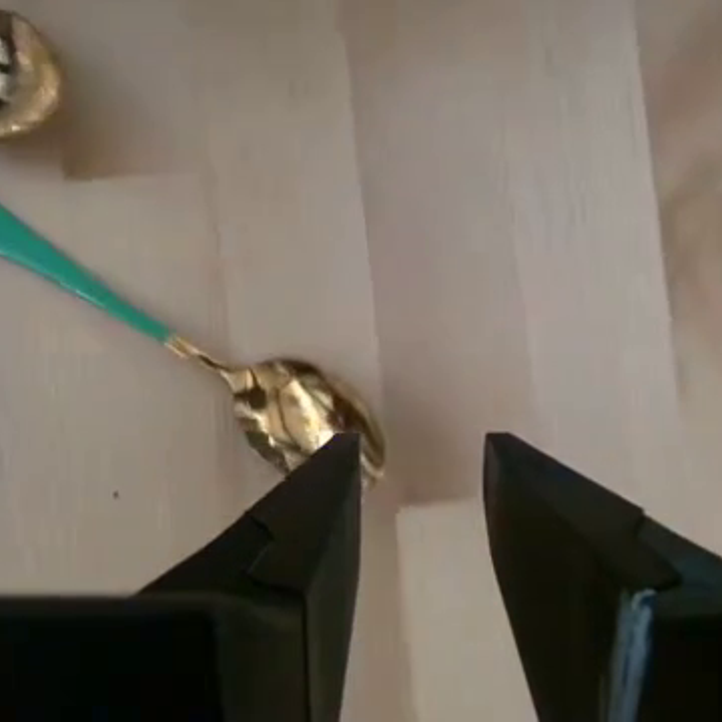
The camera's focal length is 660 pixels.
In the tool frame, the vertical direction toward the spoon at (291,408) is down.
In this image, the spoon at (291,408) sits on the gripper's left.
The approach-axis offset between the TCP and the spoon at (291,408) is 8.1 cm.
